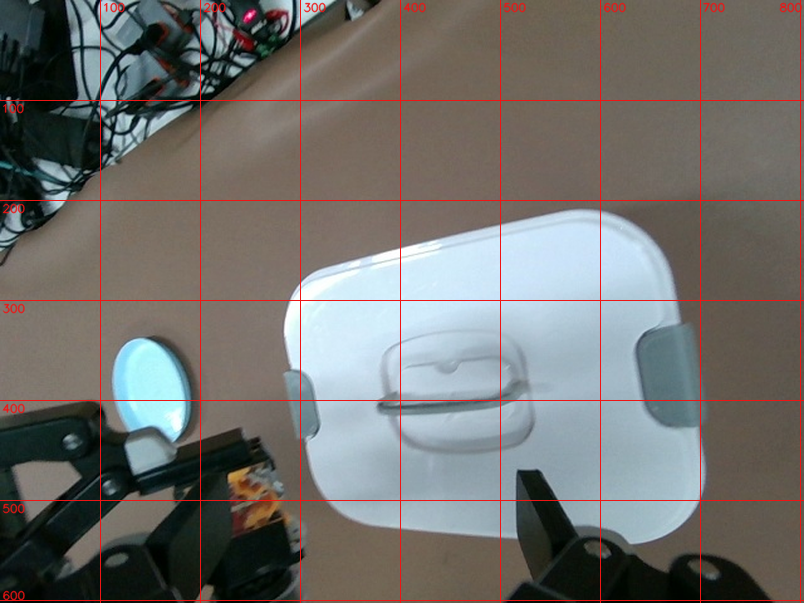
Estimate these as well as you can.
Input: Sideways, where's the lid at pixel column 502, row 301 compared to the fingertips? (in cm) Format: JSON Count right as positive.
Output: {"right_cm": 8.5}
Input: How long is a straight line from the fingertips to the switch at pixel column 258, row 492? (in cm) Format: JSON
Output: {"estimate_cm": 10.8}
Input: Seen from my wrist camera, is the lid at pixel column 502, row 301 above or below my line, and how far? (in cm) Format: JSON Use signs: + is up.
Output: {"up_cm": 3.8}
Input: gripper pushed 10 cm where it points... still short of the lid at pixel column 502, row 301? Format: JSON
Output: {"estimate": true}
